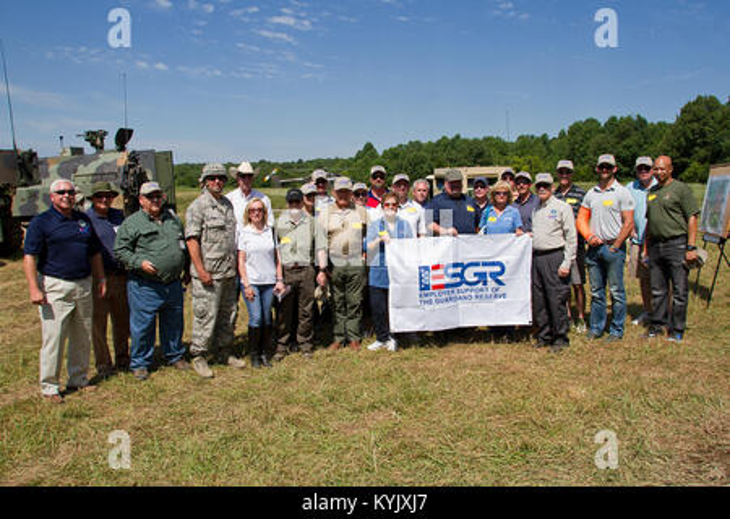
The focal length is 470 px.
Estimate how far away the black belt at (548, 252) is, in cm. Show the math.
Opposite edges: (532, 252), (563, 251)
True size ≈ 38.7 cm
Size in the image = √((563 - 532)² + (252 - 251)²) = 31 px
Depth = focal length · true size / size in the image = 470 · 38.7 / 31 = 586.7 cm
